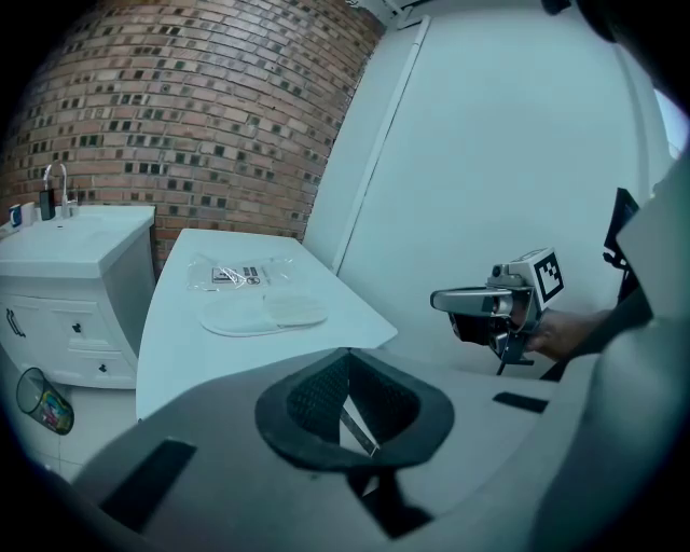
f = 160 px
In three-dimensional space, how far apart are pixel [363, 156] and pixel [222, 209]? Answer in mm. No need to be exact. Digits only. 740
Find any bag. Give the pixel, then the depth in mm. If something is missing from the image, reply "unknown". [232, 275], 440 mm
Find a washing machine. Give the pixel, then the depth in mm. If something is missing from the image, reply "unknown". unknown
